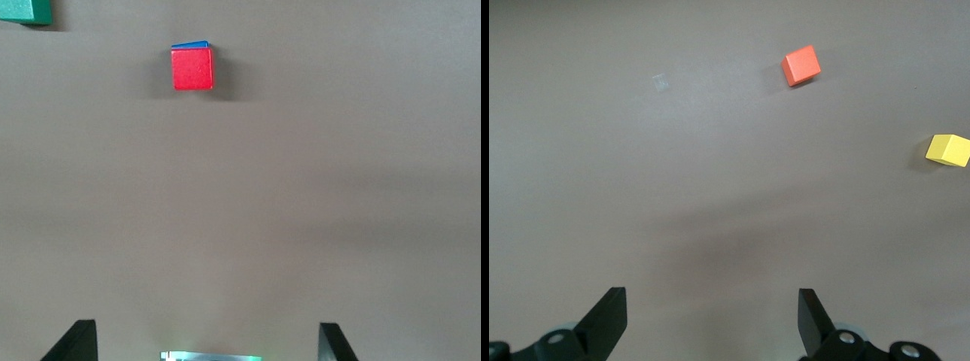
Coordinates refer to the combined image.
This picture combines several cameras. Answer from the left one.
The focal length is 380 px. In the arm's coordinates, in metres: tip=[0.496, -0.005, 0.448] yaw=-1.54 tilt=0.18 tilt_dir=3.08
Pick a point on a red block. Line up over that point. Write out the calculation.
Red block: pixel (192, 69)
Where the gripper would land: (230, 150)
Error right in the image ≈ -0.048 m
Error up in the image ≈ 0.121 m
Image right, in the arm's axes = (cos(yaw), sin(yaw)) = (cos(-1.54), sin(-1.54)) = (0.031, -1.000)
Image up, in the arm's axes = (-sin(yaw), cos(yaw)) = (1.000, 0.031)
Move = error right * image right + error up * image up = -0.048 * (0.031, -1.000) + 0.121 * (1.000, 0.031) = (0.120, 0.052) m
New position = tip + move = (0.496, -0.005) + (0.120, 0.052) = (0.616, 0.047) m
Length of the move = sqrt(0.120^2 + 0.052^2) = 0.131 m
Lined up to begin with (within 0.02 m)? 0.131 >= 0.02, so no
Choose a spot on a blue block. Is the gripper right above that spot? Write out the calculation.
Blue block: pixel (191, 45)
Where the gripper would land: (230, 150)
Error right in the image ≈ -0.051 m
Error up in the image ≈ 0.152 m
Image right, in the arm's axes = (cos(yaw), sin(yaw)) = (cos(-1.54), sin(-1.54)) = (0.031, -1.000)
Image up, in the arm's axes = (-sin(yaw), cos(yaw)) = (1.000, 0.031)
Move = error right * image right + error up * image up = -0.051 * (0.031, -1.000) + 0.152 * (1.000, 0.031) = (0.150, 0.056) m
New position = tip + move = (0.496, -0.005) + (0.150, 0.056) = (0.646, 0.051) m
Length of the move = sqrt(0.150^2 + 0.056^2) = 0.160 m
Lined up (within 0.02 m)? 0.160 >= 0.02, so no
